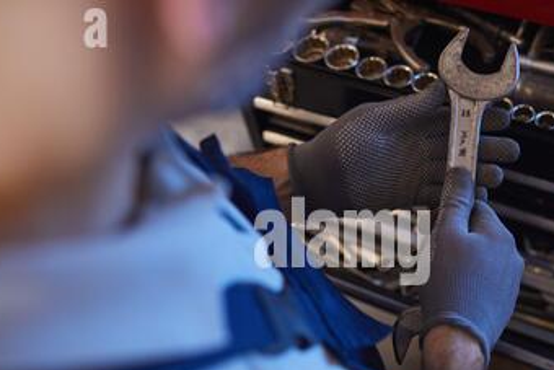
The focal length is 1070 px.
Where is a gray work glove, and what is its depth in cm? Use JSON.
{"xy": [391, 155], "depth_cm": 92.8}
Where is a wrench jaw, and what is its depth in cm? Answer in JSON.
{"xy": [473, 79], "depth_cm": 86.5}
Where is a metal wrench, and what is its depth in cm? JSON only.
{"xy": [461, 136], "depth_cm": 87.6}
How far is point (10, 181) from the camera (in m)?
0.589
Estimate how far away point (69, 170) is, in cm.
58.8
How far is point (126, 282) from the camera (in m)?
0.617
